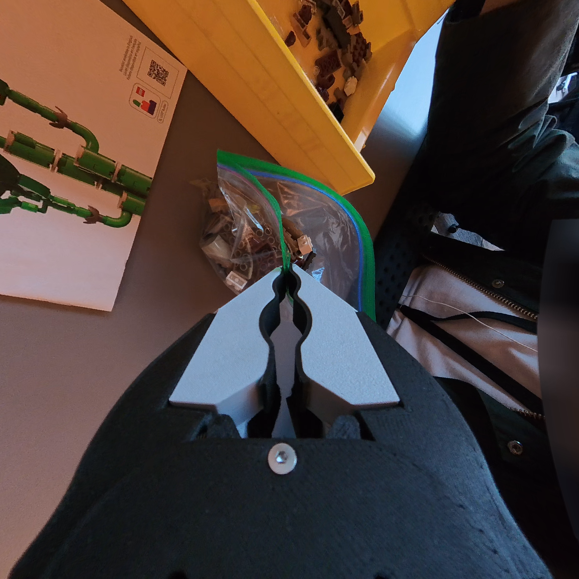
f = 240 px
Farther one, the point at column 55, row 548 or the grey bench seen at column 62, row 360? the grey bench seen at column 62, row 360
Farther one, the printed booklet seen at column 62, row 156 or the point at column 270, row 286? the printed booklet seen at column 62, row 156
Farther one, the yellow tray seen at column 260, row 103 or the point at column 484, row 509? the yellow tray seen at column 260, row 103
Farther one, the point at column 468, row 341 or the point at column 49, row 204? the point at column 468, row 341
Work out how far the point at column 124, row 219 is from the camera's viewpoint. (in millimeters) 182 millimeters
